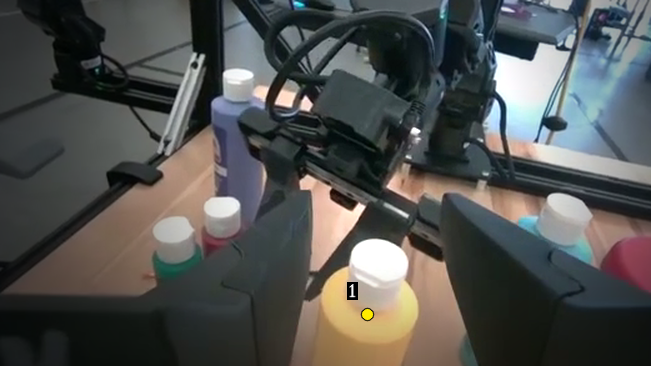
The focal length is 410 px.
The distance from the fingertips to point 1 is 96 mm.
